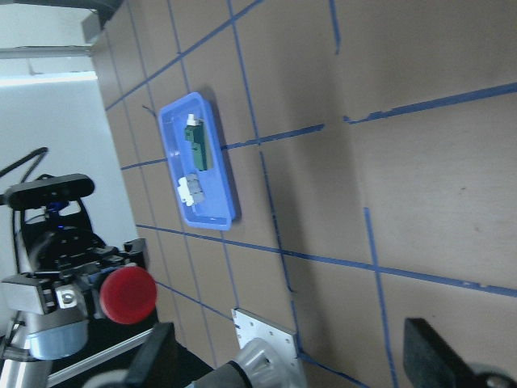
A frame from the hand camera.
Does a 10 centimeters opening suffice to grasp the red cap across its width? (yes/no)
yes
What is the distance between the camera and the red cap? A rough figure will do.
34 centimeters, roughly.
